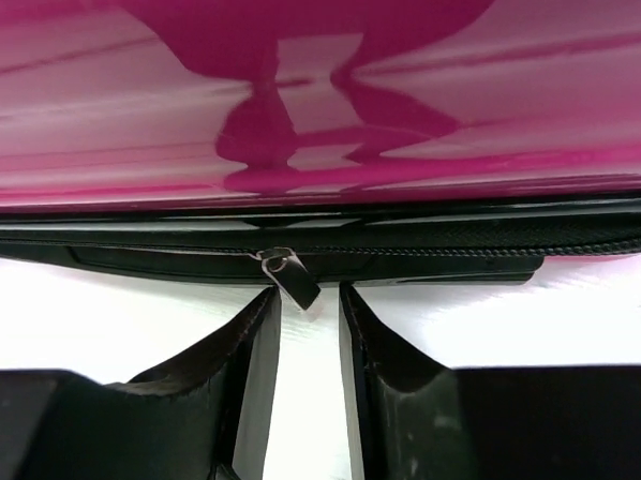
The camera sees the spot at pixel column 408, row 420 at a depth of four centimetres.
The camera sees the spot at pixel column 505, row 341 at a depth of twenty centimetres.
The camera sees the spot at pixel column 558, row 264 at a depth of twenty centimetres.
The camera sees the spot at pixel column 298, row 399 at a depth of twenty-one centimetres.
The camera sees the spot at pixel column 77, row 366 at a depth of twenty-four centimetres.
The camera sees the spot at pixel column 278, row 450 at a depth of twenty-one centimetres.
